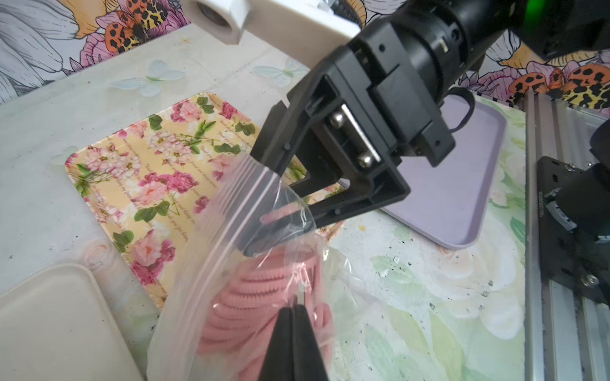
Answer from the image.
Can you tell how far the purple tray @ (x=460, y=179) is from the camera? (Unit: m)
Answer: about 0.353 m
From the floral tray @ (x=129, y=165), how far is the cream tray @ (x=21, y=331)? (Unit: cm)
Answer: about 17.6 cm
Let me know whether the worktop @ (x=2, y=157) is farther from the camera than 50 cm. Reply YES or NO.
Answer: NO
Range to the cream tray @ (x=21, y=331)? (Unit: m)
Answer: about 0.202 m
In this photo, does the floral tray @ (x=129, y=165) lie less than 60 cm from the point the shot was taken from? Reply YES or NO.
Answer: YES
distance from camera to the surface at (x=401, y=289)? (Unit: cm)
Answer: about 25.9 cm
